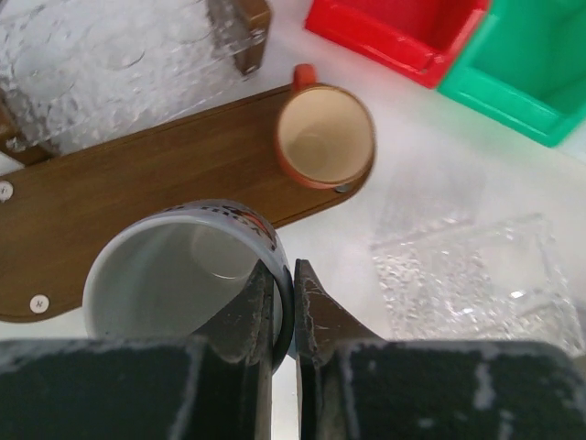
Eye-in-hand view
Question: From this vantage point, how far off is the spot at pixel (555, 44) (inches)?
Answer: 15.2 in.

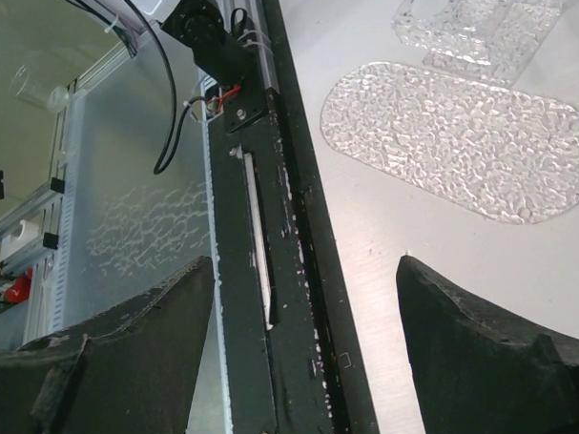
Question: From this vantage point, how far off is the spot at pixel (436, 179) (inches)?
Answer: 15.2 in.

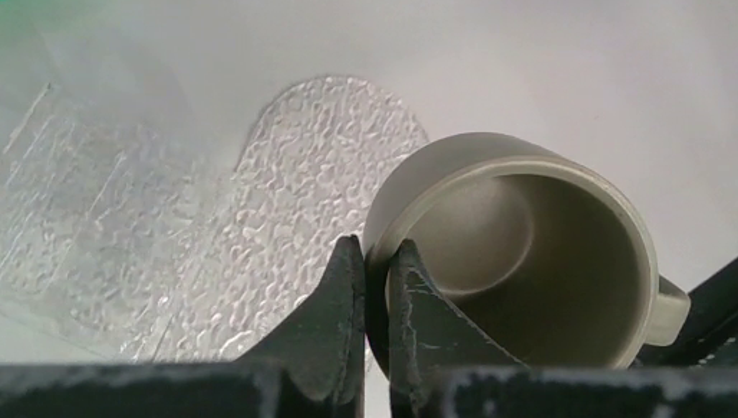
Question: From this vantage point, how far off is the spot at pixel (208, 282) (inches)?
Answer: 14.3 in.

